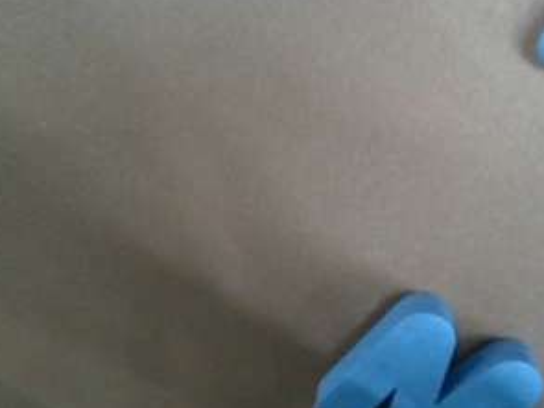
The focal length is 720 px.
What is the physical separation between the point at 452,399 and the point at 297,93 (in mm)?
62

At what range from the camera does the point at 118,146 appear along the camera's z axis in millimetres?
127

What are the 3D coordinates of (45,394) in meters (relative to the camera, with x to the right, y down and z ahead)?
(-0.046, 0.039, 0.147)

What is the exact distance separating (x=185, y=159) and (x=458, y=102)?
1.85 inches

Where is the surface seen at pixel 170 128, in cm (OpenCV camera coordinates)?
(-1.7, -1.2, 12.4)

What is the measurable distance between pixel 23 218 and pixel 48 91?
0.080 feet

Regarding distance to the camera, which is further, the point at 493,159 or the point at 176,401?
the point at 176,401

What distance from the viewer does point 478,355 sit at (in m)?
0.129

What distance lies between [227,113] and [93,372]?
0.197ft

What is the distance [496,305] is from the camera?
12.7 centimetres

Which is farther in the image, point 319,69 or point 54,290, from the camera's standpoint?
point 54,290

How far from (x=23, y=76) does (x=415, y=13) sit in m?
0.065

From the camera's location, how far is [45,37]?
0.400ft

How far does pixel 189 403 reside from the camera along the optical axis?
0.144 m

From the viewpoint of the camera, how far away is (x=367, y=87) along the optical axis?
0.385 ft

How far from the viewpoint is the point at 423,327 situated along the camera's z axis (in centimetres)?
12.3

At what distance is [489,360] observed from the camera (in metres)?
0.126

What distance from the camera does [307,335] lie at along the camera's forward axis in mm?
135

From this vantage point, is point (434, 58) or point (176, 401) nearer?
point (434, 58)

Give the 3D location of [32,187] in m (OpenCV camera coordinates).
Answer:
(-0.042, -0.003, 0.131)
